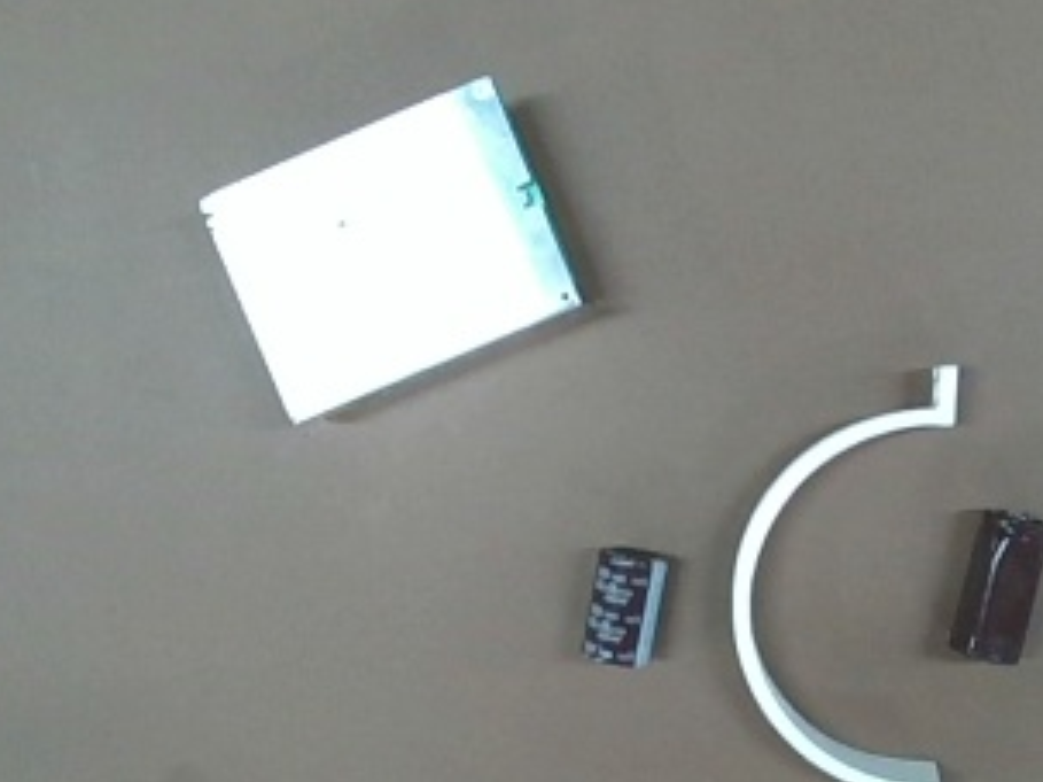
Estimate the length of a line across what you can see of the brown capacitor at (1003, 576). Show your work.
Real size ≈ 6.3 cm
Endpoints: (982, 661), (1019, 514)
Size in pixels = √((1019 - 982)² + (661 - 514)²) = 152 px
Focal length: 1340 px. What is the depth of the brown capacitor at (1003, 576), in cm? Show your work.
Depth = focal length · real size / size in pixels = 1340 · 6.3 / 152 = 55.5 cm
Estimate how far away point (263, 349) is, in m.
0.546
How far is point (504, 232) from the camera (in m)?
0.537
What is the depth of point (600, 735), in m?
0.595
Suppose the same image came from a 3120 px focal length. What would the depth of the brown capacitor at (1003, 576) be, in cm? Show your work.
Depth = focal length · real size / size in pixels = 3120 · 6.3 / 152 = 129.3 cm
